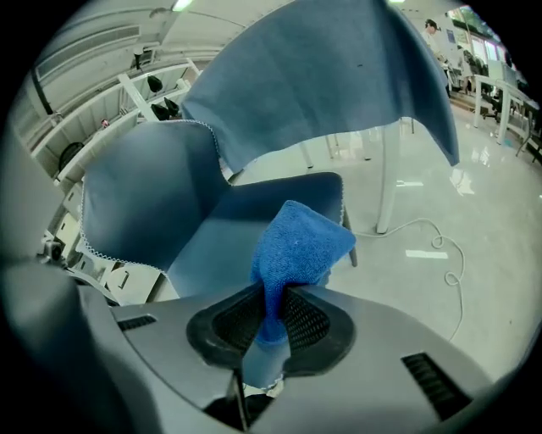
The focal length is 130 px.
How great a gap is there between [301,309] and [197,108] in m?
0.532

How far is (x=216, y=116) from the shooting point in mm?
317

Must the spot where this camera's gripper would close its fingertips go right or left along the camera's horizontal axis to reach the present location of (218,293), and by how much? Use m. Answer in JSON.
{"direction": "left", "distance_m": 0.029}

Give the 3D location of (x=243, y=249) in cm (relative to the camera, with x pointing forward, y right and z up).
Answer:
(22.9, -5.4, -6.1)

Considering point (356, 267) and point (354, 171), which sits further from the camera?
point (354, 171)

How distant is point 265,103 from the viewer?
0.258m

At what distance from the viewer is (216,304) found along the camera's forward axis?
6.0 cm

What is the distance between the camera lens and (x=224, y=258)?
23.7 centimetres

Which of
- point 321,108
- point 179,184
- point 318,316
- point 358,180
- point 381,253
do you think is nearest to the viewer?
point 318,316

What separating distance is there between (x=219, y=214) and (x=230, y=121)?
0.938 feet

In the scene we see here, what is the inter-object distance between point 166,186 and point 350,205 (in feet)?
2.782

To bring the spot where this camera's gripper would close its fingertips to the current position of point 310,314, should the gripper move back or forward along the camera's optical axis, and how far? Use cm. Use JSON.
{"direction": "back", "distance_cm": 4.3}

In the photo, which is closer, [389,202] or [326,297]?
[326,297]

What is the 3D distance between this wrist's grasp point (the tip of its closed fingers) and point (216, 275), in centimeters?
16.3

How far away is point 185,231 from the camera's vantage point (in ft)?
1.121

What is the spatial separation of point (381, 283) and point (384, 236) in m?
0.212

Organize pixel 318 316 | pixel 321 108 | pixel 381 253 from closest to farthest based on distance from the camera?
pixel 318 316
pixel 321 108
pixel 381 253

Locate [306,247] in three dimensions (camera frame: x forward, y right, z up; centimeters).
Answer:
(10.7, 2.9, -2.6)

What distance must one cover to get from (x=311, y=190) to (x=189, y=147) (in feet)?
1.251

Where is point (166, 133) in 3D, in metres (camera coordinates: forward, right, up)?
(0.276, -0.320, 0.251)

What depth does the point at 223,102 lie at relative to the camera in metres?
0.276

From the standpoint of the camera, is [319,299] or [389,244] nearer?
[319,299]

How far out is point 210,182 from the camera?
0.397 m

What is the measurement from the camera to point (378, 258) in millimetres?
429

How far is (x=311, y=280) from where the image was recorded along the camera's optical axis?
0.320 ft

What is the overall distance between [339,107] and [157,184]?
0.493 metres

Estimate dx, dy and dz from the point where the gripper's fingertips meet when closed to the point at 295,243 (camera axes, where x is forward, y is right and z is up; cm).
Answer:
(0.1, 2.6, 3.0)
